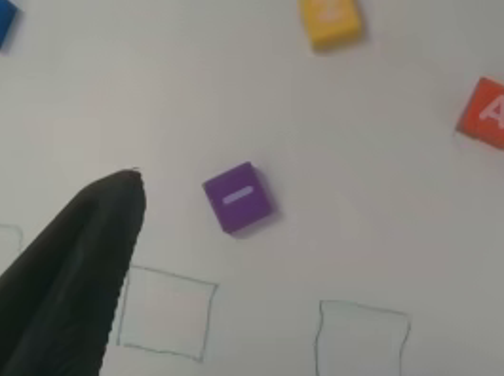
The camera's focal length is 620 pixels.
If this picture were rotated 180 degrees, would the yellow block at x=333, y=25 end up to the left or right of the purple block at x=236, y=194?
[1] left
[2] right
1
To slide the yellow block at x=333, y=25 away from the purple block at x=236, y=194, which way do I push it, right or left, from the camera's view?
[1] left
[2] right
2
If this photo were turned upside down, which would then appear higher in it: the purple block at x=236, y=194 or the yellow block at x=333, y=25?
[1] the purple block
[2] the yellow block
1
